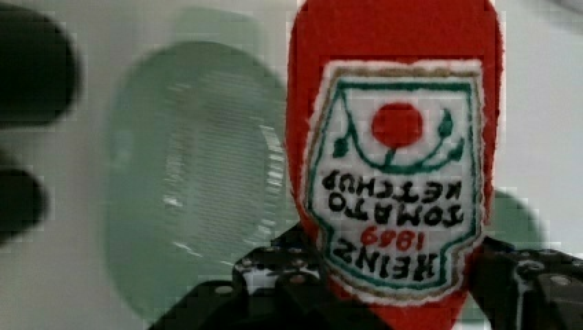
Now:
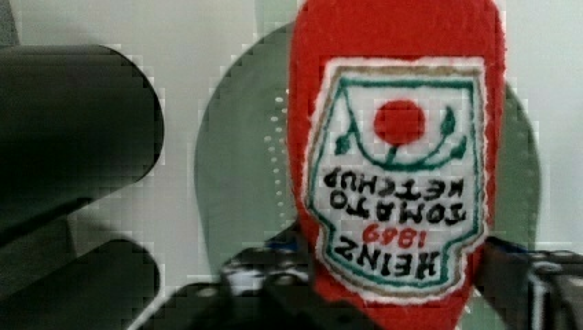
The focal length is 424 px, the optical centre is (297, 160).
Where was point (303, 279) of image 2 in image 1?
on the gripper
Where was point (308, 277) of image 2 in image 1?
on the gripper
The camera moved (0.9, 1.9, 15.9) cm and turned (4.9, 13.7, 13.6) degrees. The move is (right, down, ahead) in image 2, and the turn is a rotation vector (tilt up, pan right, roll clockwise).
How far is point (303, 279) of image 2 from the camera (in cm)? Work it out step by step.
Same point in image 1: it moves with the camera, so can't triangulate
Estimated depth: about 11.1 cm
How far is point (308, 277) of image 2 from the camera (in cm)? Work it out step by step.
Same point in image 1: it moves with the camera, so can't triangulate
Estimated depth: about 11.4 cm
